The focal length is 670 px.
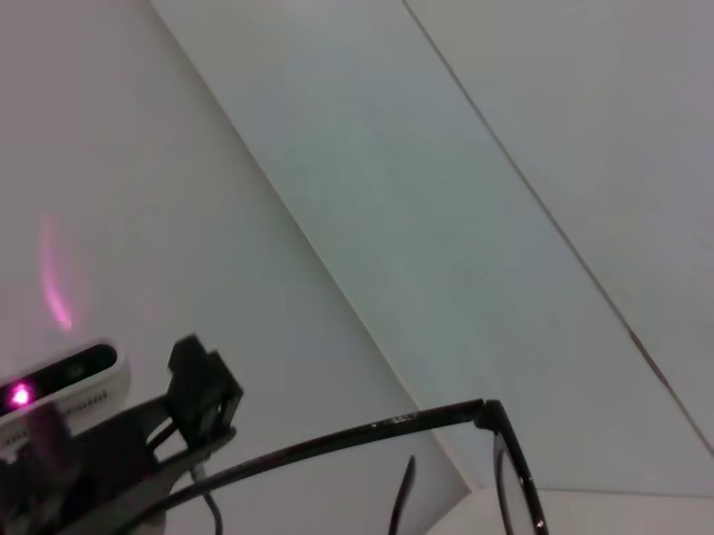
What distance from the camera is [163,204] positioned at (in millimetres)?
756

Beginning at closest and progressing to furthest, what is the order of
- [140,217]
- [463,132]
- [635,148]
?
[635,148], [463,132], [140,217]

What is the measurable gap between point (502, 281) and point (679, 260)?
0.174 metres

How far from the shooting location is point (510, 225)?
1.834ft

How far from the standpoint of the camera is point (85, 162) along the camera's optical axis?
0.728 m

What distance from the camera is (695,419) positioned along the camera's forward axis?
1.694 ft

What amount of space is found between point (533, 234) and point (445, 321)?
0.185 m

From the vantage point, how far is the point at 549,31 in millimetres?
440

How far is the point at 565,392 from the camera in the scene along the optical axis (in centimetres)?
61.7

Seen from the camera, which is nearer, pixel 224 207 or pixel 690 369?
pixel 690 369

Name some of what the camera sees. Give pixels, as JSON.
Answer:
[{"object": "glasses", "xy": [367, 435]}]

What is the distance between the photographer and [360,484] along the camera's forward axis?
788 mm

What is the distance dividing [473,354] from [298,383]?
8.26 inches

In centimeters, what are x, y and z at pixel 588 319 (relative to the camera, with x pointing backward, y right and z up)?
(-54.6, 18.0, -4.0)

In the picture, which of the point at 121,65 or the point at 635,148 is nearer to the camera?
the point at 635,148

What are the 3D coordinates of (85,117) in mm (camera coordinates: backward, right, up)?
(-736, -302, 164)

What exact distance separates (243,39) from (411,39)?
0.233m

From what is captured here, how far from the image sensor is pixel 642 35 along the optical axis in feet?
1.288
